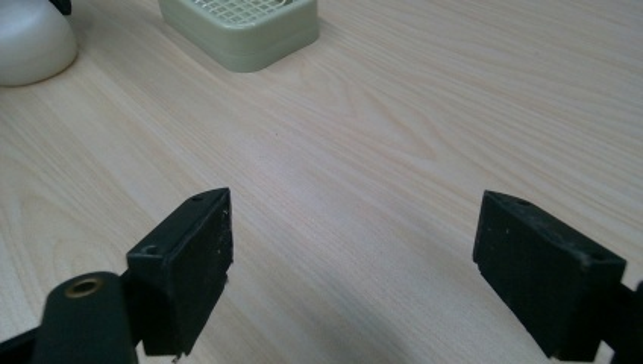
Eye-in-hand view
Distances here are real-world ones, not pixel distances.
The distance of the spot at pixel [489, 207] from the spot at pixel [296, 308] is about 4 inches.
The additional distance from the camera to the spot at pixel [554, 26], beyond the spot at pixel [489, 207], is 7 inches.
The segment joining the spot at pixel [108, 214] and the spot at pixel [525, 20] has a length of 13 inches.
